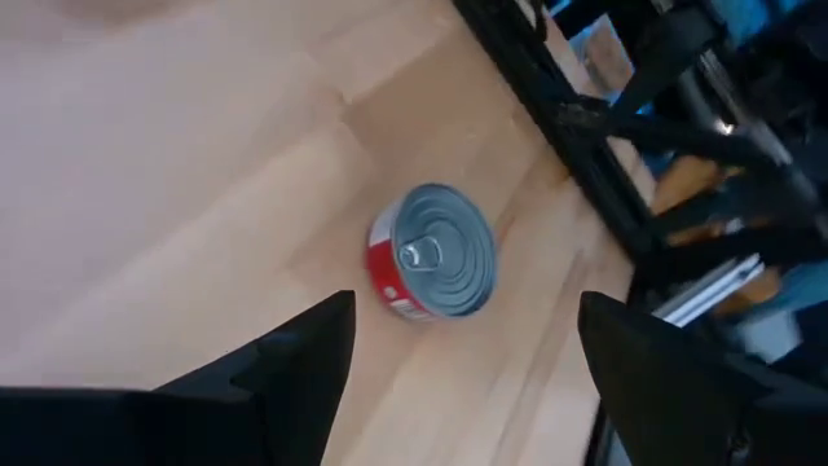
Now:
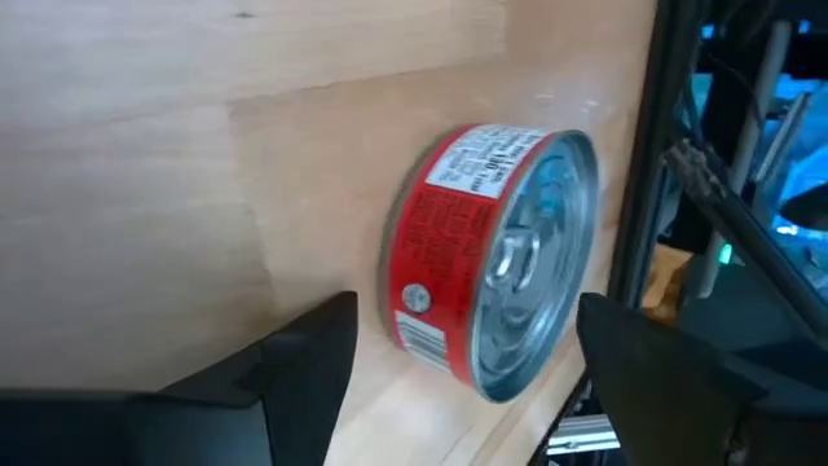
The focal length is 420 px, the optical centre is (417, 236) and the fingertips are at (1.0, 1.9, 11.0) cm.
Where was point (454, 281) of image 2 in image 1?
[390, 282]
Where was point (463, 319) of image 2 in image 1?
[408, 293]
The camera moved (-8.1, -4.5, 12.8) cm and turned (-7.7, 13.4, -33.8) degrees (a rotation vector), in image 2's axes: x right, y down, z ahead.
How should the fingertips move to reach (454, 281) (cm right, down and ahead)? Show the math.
Match in image 1: (390, 282)
Lens distortion: small
Corrected for the turn = (390, 282) rotated by (7.7, -13.4, 33.8) degrees = (288, 176)
Shift in x = 288 − 454 = -166 px
Pixels from centre = 288 − 417 = -129 px
Depth = (focal length × move right − pixels from centre × move ahead) / shift = (420 × (-8.1) − (-129) × 12.8) / (-166) = (-3402 − (-1651.2)) / (-166) = -1750.8 / (-166) = 10.5 cm
Right of the camera = (x − centre x) × depth / focal length = (454 − 417) × 10.5 / 420 = 0.9 cm
Down from the camera = (y − centre y) × depth / focal length = (281 − 236) × 10.5 / 420 = 1.1 cm
Offset = (right, down, depth) − fingertips = (0.9, 1.1, 10.5) − (1.0, 1.9, 11.0) = (-0.1, -0.8, -0.5) cm
Would closing now pinch that exact spot? yes
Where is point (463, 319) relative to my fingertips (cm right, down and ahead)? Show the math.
Match in image 1: (408, 293)
Lens distortion: small
Corrected for the turn = (408, 293) rotated by (7.7, -13.4, 33.8) degrees = (298, 196)
Shift in x = 298 − 463 = -165 px
Pixels from centre = 298 − 417 = -119 px
Depth = (focal length × move right − pixels from centre × move ahead) / shift = (420 × (-8.1) − (-119) × 12.8) / (-165) = (-3402 − (-1523.2)) / (-165) = -1878.8 / (-165) = 11.4 cm
Right of the camera = (x − centre x) × depth / focal length = (463 − 417) × 11.4 / 420 = 1.2 cm
Down from the camera = (y − centre y) × depth / focal length = (319 − 236) × 11.4 / 420 = 2.3 cm
Offset = (right, down, depth) − fingertips = (1.2, 2.3, 11.4) − (1.0, 1.9, 11.0) = (0.2, 0.4, 0.4) cm
Would closing now pinch that exact spot? yes
